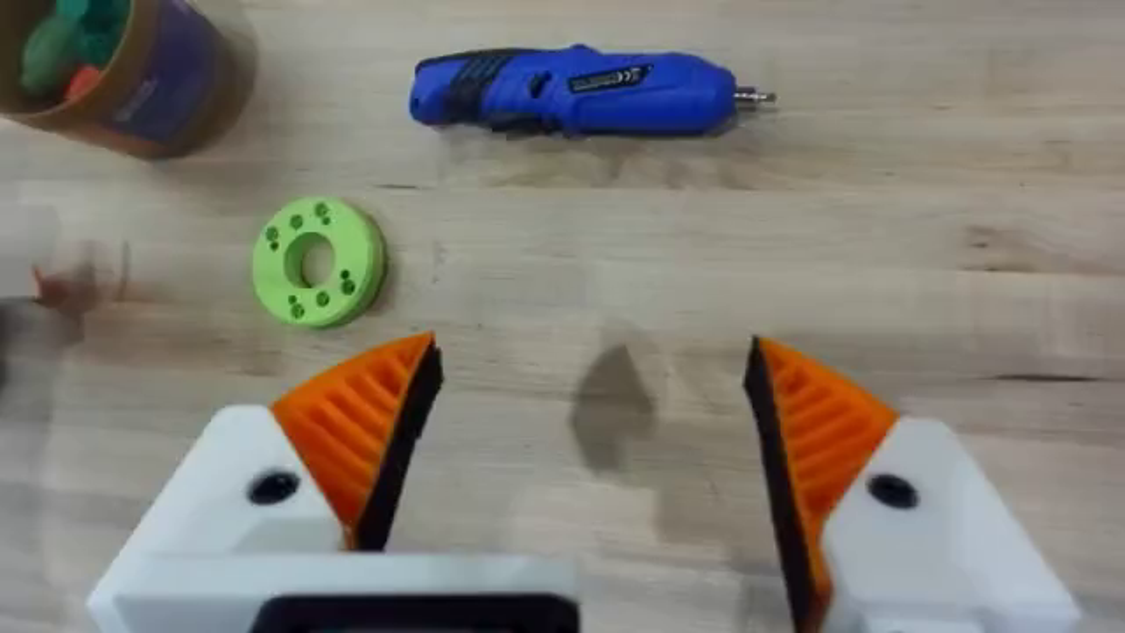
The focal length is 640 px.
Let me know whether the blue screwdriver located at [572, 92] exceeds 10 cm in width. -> Nope.
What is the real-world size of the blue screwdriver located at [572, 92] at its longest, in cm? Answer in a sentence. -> It measures roughly 22.7 cm.
